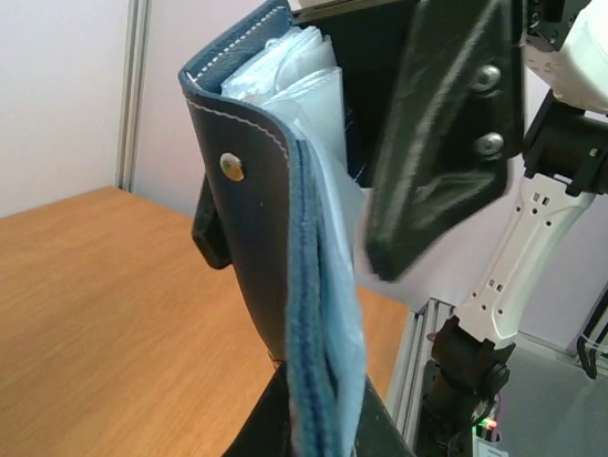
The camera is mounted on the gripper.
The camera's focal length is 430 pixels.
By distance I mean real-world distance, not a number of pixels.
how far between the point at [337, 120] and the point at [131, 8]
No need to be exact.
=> 864 millimetres.
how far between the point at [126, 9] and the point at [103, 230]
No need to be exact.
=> 427 millimetres.
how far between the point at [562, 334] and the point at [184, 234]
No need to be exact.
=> 741 millimetres.
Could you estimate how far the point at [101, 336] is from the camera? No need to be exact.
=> 557 millimetres.
